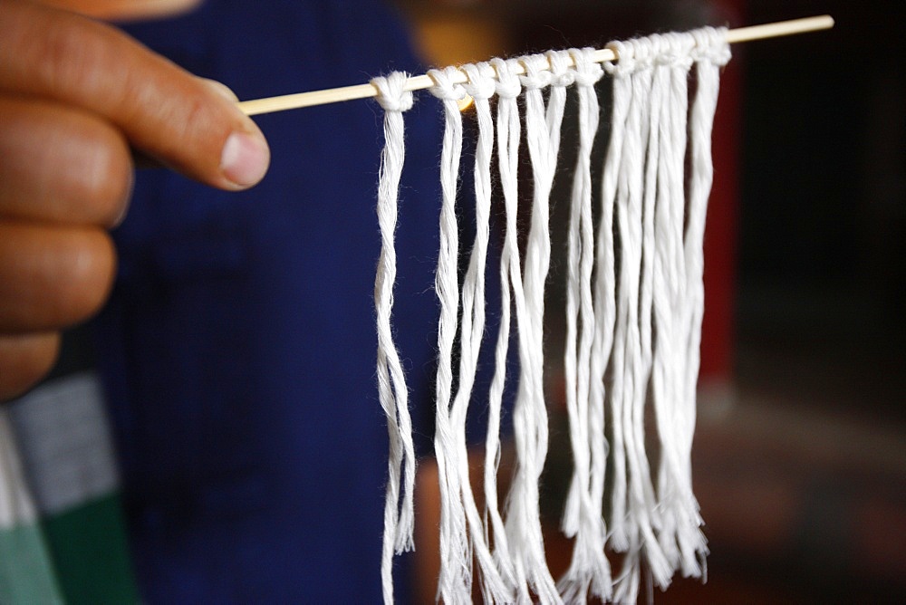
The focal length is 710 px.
- How much distance separates the camera from the row of knots at (562, 68)? (Unit: centimeters) Answer in a sentence.
- The depth is 13.8 centimeters.
- What's the camera's distance to the wooden dowel at (428, 82)? (Unit: centimeters) Answer in a sentence.
- I'd estimate 12.9 centimeters.
- Give an estimate of the overall length of the white cotton string at (691, 244). (Unit: centimeters) Tell me briefly.
- Best guess, 12.0 centimeters.
- camera to the white cotton string at (691, 244) distance pls
(Unit: centimeters) Answer in a sentence.
- It's roughly 15.7 centimeters from the lens.
